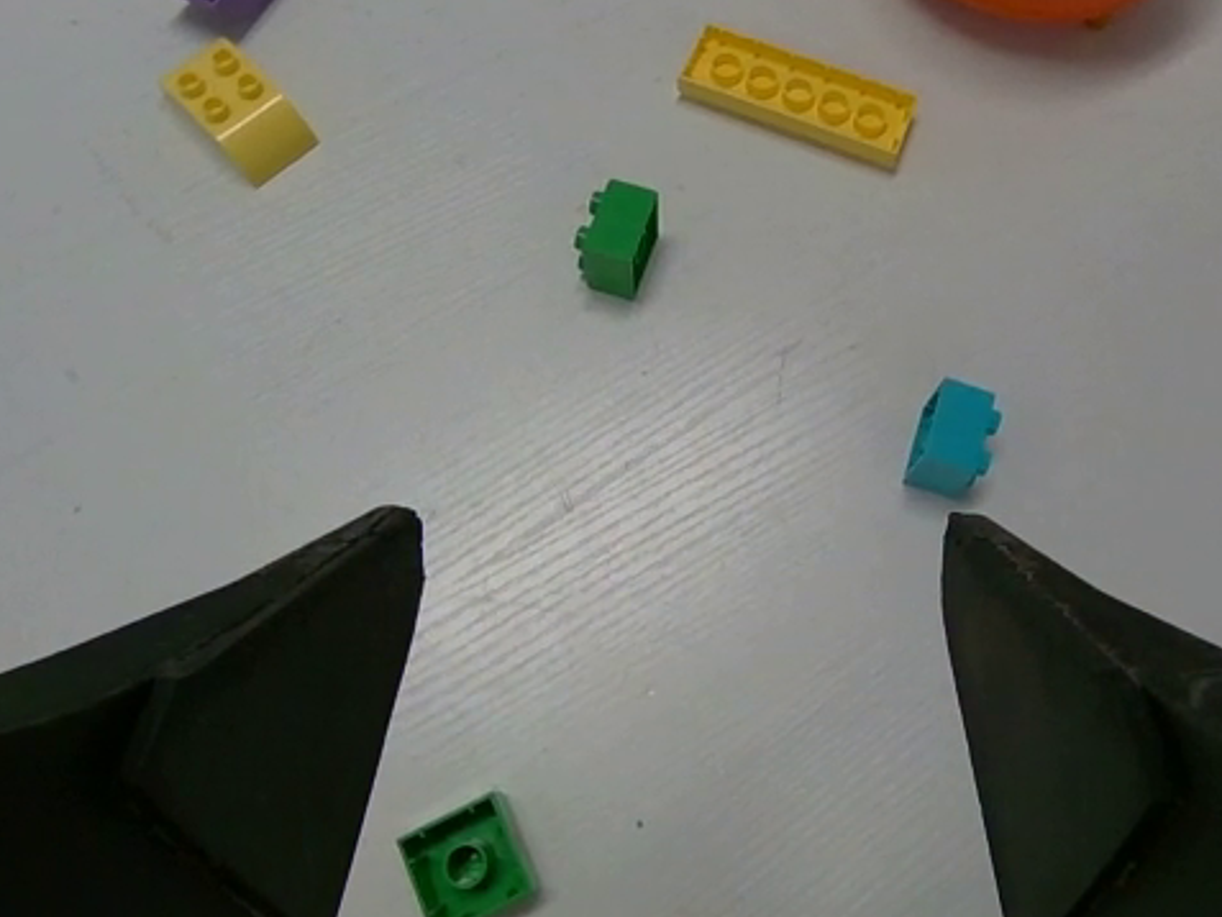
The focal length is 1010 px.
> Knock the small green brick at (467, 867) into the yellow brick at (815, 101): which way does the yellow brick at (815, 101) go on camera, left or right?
right
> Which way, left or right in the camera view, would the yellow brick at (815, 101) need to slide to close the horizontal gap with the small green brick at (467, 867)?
left
